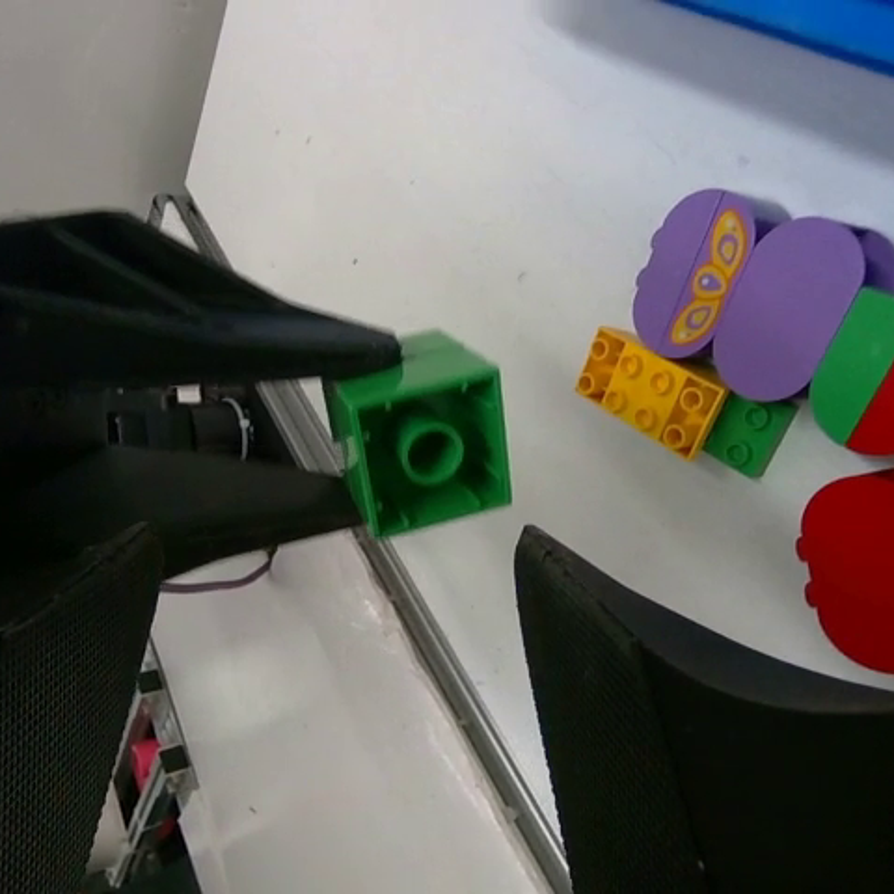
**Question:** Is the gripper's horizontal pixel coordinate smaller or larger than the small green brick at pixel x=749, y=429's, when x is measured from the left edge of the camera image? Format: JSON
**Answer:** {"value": "smaller"}

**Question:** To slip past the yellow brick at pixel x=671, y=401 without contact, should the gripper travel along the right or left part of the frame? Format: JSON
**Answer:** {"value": "left"}

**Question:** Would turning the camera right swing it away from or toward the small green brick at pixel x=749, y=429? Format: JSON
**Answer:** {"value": "toward"}

